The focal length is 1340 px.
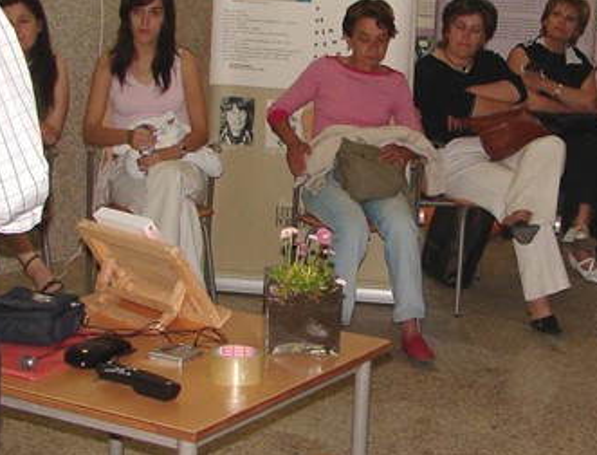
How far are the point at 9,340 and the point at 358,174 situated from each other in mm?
2809

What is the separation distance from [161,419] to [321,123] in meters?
3.32

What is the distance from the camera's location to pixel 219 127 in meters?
5.89

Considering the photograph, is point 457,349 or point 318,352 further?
point 457,349

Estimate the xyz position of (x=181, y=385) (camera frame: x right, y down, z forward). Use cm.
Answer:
(-22, 30, 254)

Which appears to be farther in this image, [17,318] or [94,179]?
[94,179]

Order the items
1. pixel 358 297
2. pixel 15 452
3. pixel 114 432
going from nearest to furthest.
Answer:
pixel 114 432, pixel 15 452, pixel 358 297

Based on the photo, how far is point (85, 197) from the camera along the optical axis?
6.03m

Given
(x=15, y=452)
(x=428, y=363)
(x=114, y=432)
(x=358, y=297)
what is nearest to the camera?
(x=114, y=432)

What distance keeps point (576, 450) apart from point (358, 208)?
142cm

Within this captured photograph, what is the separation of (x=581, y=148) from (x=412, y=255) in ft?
5.16

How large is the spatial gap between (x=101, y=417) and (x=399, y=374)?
2.78m

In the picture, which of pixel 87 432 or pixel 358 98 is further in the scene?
pixel 358 98

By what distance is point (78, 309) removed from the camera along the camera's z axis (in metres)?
2.73

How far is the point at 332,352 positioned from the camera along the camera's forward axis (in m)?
2.74

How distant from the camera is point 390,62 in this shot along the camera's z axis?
19.1 feet

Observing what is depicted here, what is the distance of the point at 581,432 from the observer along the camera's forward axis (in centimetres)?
452

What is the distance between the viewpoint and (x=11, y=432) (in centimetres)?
439

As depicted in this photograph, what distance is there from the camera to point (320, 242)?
2.85 m

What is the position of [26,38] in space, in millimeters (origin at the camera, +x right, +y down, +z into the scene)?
(-1062, -735, 5202)

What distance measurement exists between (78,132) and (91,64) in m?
0.34

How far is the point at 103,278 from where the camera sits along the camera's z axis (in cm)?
288

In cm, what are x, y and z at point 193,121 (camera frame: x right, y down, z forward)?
(-43, -44, 552)
